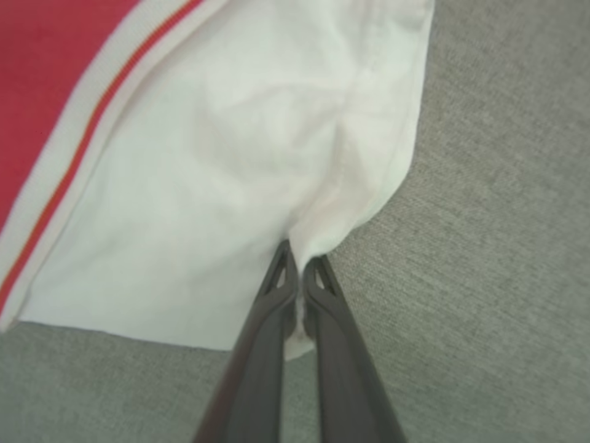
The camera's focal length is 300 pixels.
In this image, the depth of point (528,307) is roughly 10.3 cm.
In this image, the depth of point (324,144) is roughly 9.7 cm.
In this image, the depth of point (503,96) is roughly 10.0 cm.
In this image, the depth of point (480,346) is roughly 10.4 cm.
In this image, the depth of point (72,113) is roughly 9.6 cm.
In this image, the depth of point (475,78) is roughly 10.0 cm.
